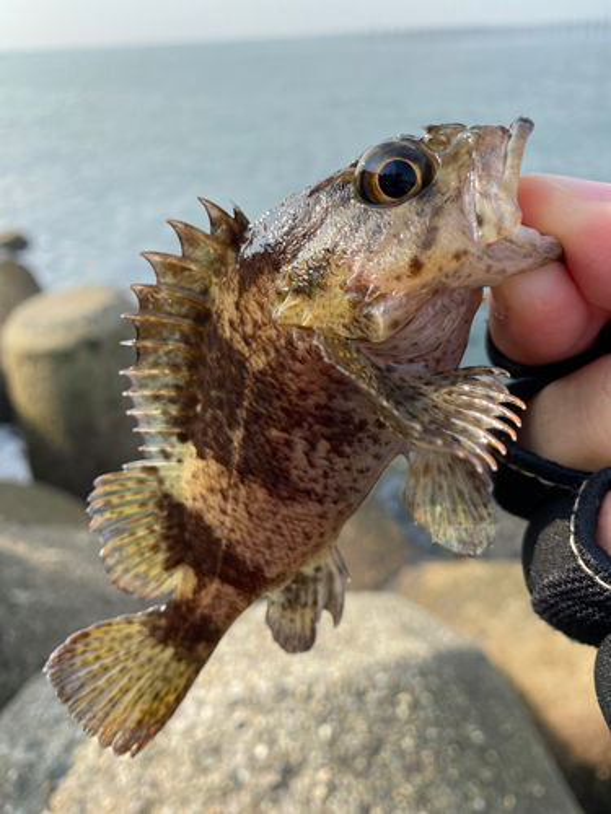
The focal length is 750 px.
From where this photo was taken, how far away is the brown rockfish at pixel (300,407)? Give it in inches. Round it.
5 in

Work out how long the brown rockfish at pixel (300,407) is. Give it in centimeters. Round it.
13 cm

